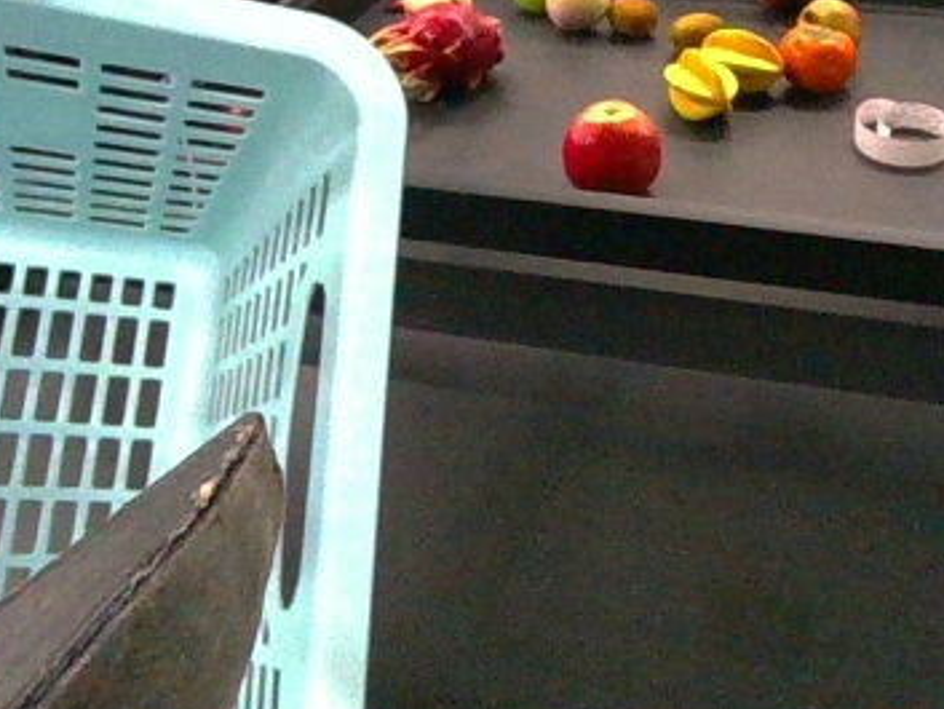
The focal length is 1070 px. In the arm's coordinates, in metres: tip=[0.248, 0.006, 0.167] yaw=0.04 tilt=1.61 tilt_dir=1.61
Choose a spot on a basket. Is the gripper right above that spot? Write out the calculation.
Basket: at (41, 349)
Where the gripper would land: below the picture
Gap right in the picture ≈ -0.255 m
Gap up in the picture ≈ 0.297 m
Picture right, in the arm's axes = (cos(yaw), sin(yaw)) = (cos(0.04), sin(0.04)) = (0.999, 0.040)
Picture up, in the arm's axes = (-sin(yaw), cos(yaw)) = (-0.040, 0.999)
Move = gap right · picture right + gap up · picture up = -0.255 · (0.999, 0.040) + 0.297 · (-0.040, 0.999) = (-0.267, 0.287) m
Goal = tip + move = (0.248, 0.006) + (-0.267, 0.287) = (-0.019, 0.293) m
Distance to move = √((-0.267)² + 0.287²) = 0.392 m
Lined up (within 0.02 m)? 0.392 ≥ 0.02, so no
